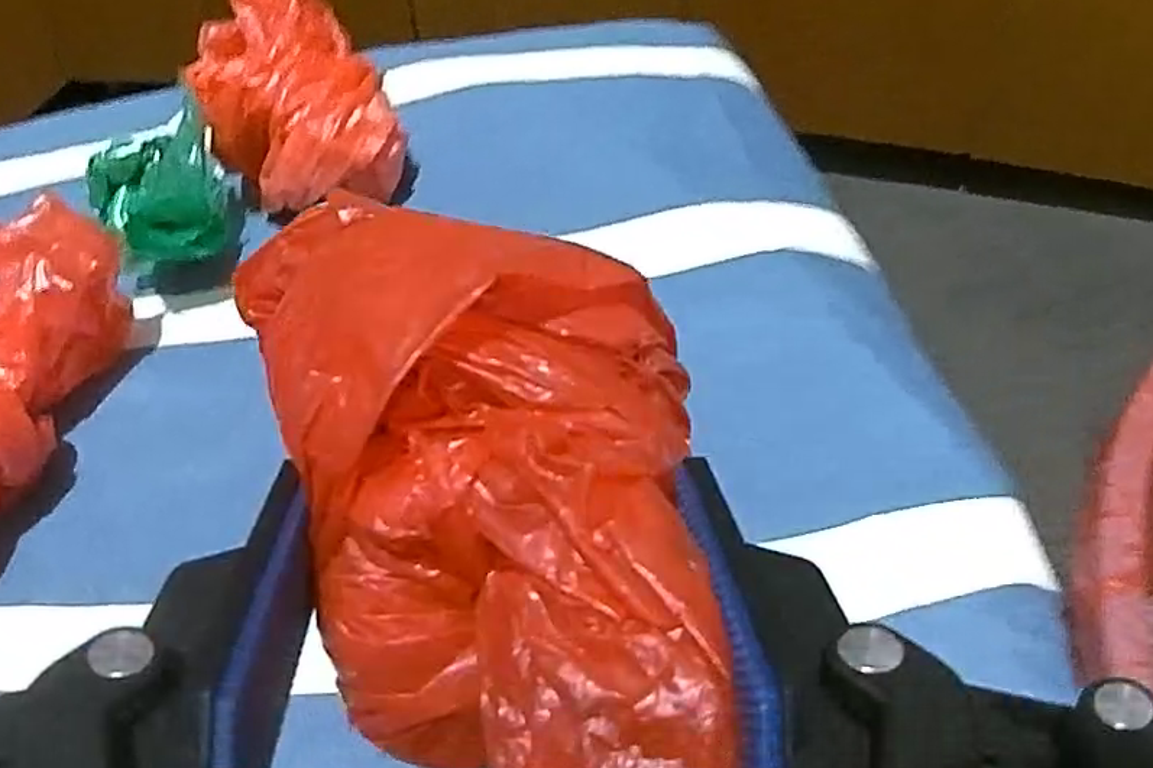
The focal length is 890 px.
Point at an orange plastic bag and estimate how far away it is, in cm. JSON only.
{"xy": [482, 397], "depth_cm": 11.1}
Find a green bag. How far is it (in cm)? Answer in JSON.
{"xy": [159, 188], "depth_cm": 30.3}
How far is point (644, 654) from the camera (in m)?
0.08
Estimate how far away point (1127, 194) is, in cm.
102.0
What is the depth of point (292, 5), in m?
0.34
